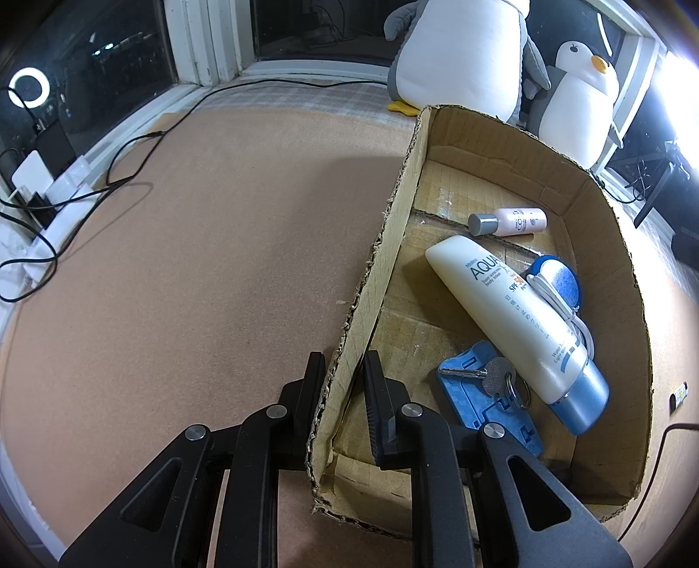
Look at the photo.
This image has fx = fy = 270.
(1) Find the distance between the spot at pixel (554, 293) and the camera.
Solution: That's 12.1 centimetres.
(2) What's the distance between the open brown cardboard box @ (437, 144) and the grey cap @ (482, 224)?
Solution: roughly 10.5 centimetres
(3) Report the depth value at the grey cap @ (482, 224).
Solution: About 15.4 centimetres.
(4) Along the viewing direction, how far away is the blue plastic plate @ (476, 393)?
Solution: Close to 11.5 centimetres.
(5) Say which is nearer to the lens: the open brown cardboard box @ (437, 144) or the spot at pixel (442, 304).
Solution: The closer one is the spot at pixel (442, 304).
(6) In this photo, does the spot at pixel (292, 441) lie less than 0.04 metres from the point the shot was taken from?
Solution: no
